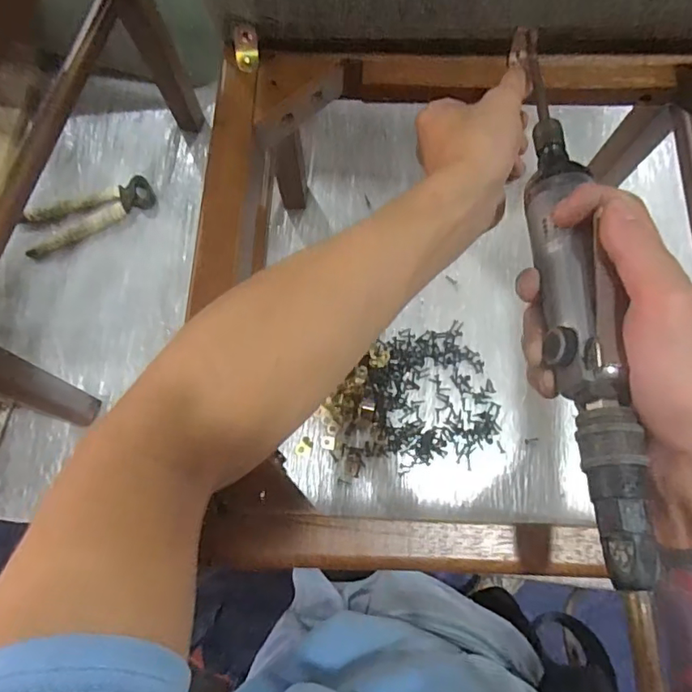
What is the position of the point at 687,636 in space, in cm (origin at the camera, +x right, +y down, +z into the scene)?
(16.5, 14.0, 26.1)

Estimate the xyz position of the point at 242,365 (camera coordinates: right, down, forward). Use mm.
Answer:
(-48, 9, 253)

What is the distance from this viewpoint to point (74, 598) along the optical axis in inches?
7.55

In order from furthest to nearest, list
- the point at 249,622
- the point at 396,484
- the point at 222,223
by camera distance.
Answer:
1. the point at 396,484
2. the point at 249,622
3. the point at 222,223

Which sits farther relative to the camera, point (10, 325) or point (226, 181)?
point (10, 325)

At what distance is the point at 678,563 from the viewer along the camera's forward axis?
25.5 centimetres

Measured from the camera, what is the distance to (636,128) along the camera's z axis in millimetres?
623

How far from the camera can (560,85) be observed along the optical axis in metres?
0.387

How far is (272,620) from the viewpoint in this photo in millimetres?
530

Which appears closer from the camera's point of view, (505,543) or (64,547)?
(64,547)

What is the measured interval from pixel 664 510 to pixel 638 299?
100 mm

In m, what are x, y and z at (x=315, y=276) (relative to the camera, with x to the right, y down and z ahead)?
(-0.016, -0.036, 0.279)

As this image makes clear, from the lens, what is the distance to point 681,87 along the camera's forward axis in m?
0.399

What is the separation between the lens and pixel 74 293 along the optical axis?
2.526 feet

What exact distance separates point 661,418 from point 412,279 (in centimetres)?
14.5

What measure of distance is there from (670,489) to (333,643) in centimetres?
23.6

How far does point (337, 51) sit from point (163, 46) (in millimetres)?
398

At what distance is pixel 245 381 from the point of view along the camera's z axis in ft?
0.832

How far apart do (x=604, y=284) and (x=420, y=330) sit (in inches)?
19.65

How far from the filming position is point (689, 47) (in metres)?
0.385

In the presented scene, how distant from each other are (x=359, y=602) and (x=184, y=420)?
33.6 centimetres

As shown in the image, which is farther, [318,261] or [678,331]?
[318,261]

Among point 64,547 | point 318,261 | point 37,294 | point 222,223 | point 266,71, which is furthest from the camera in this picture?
point 37,294
